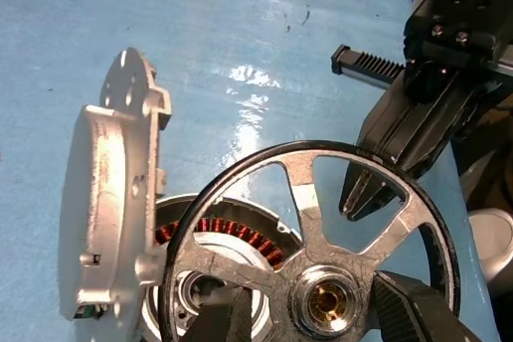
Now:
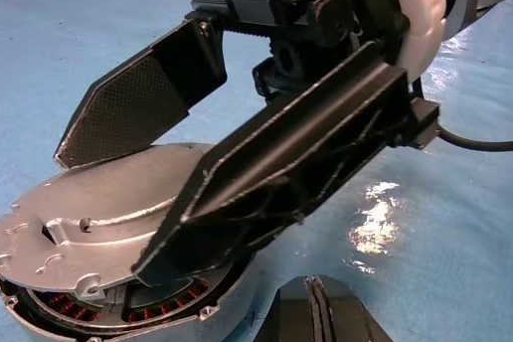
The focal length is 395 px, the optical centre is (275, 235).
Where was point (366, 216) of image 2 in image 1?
hidden
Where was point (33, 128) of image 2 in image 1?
out of view
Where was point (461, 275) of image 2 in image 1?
hidden
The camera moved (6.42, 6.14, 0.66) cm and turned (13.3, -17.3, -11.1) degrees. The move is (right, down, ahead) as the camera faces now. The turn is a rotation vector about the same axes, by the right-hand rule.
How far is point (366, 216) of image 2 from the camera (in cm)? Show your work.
In image 1: hidden, so can't triangulate
Depth ≈ 20.6 cm
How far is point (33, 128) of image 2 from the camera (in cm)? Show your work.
In image 1: out of view, so can't triangulate
Depth ≈ 24.5 cm
